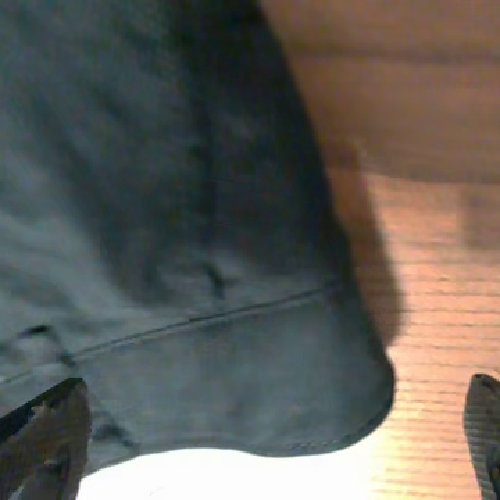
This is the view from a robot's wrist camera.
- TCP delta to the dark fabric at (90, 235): Left by 5 centimeters / up by 2 centimeters / forward by 4 centimeters.
